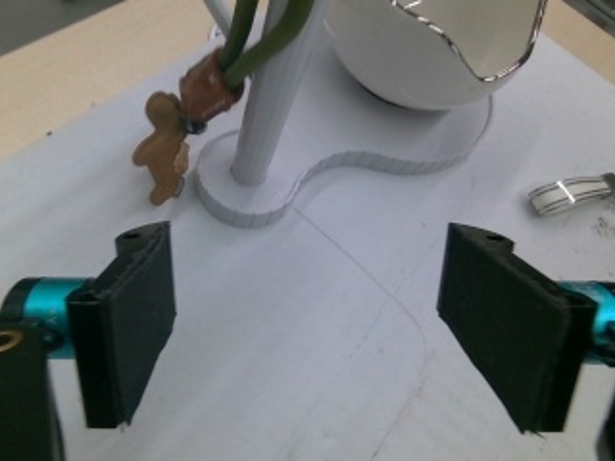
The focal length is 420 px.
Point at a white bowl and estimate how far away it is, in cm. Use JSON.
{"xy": [433, 52], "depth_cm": 21.1}
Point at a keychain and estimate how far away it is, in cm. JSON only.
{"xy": [571, 193], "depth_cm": 27.4}
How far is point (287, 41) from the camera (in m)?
0.139
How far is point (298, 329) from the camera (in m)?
0.216
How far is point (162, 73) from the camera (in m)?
0.268
